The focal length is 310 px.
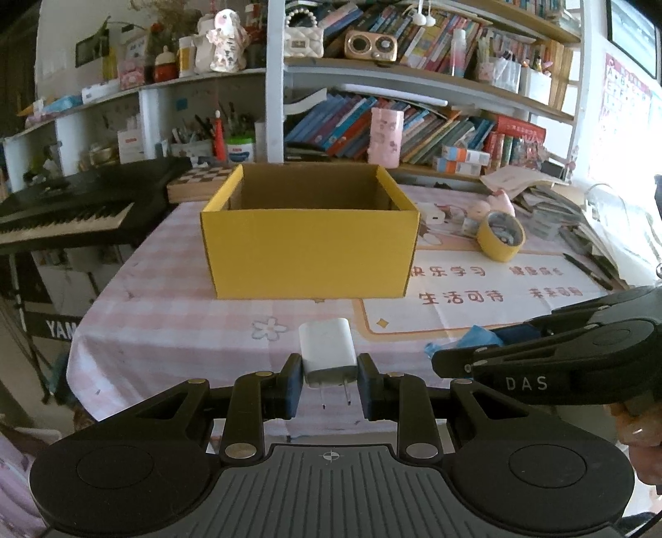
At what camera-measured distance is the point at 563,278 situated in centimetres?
46.3

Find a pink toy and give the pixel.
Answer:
[479,207]

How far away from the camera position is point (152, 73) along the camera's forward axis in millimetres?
639

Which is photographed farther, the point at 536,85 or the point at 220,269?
the point at 536,85

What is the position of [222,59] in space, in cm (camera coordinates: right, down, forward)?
(-27.1, -55.1, 57.0)

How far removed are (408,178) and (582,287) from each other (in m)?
0.569

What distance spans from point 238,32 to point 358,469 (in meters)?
0.893

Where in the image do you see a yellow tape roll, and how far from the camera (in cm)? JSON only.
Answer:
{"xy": [500, 236], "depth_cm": 48.1}

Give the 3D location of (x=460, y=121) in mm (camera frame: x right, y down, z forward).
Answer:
(388, -498, 789)

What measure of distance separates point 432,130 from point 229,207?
68.6 centimetres

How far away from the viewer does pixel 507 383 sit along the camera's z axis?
0.356 feet

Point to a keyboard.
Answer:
(66, 215)

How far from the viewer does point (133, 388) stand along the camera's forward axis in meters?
0.349

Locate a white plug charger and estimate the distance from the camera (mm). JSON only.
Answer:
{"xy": [327, 352], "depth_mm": 144}

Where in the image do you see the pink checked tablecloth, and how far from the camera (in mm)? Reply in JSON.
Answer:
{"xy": [165, 331], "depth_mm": 318}

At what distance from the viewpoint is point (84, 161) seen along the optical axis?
2.604 feet

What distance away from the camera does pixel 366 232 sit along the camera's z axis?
1.085ft

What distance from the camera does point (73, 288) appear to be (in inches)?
38.50

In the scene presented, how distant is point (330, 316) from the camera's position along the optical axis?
35.7 centimetres

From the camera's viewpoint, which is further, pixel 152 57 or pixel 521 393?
pixel 152 57

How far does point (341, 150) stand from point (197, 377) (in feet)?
2.401

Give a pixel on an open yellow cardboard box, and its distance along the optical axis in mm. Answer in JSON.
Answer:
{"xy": [308, 244], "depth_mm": 334}
